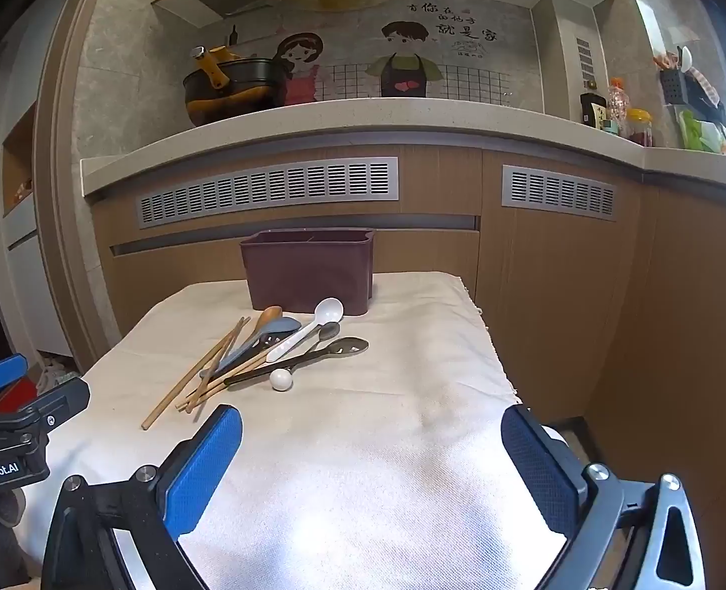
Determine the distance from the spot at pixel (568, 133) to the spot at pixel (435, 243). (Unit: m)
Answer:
Around 0.337 m.
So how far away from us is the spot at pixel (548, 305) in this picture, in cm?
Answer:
Maybe 54.9 cm.
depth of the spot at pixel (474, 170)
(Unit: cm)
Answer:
I'd say 47.7 cm.
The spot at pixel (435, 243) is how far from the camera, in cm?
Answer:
53.0 cm from the camera.
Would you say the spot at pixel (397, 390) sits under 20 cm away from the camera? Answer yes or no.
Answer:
No
